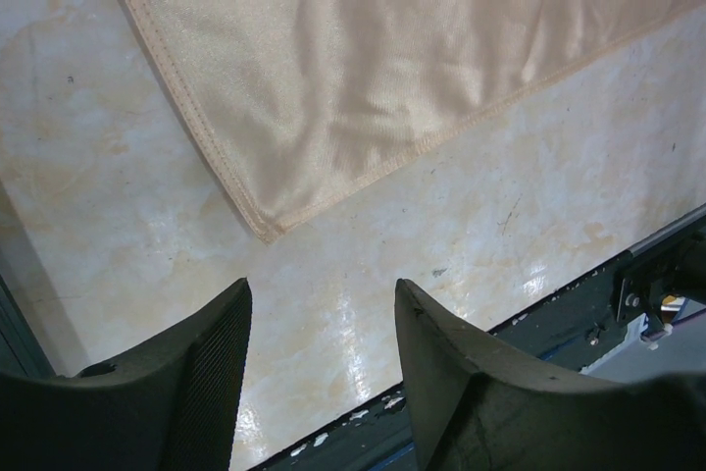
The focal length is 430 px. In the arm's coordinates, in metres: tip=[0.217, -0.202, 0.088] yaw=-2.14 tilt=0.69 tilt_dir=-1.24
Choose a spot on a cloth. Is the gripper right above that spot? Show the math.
Cloth: pixel (324, 87)
Spot straight below the gripper: (255, 227)
Offset right in the picture: about 0.037 m
Offset up in the picture: about 0.066 m
Picture right, in the arm's axes = (cos(yaw), sin(yaw)) = (cos(-2.14), sin(-2.14)) = (-0.539, -0.842)
Picture up, in the arm's axes = (-sin(yaw), cos(yaw)) = (0.842, -0.539)
Move = offset right * picture right + offset up * picture up = 0.037 * (-0.539, -0.842) + 0.066 * (0.842, -0.539) = (0.036, -0.067) m
New position = tip + move = (0.217, -0.202) + (0.036, -0.067) = (0.253, -0.269) m
Distance to move = sqrt(0.036^2 + (-0.067)^2) = 0.076 m
Lined up (within 0.02 m)? 0.076 >= 0.02, so no
